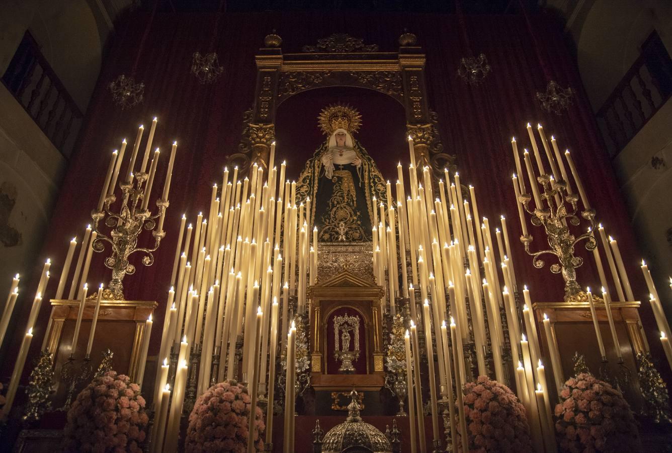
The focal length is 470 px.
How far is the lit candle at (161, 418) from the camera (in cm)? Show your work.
Endpoints: (167, 383), (156, 452)
True size ≈ 38.5 cm
Size in the image = √((167 - 156)² + (452 - 383)²) = 70 px
Depth = focal length · true size / size in the image = 470 · 38.5 / 70 = 258.5 cm
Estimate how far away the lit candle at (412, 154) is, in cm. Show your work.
Endpoints: (410, 135), (413, 167)
True size ≈ 30.4 cm
Size in the image = √((413 - 410)² + (167 - 135)²) = 32 px
Depth = focal length · true size / size in the image = 470 · 30.4 / 32 = 446.5 cm
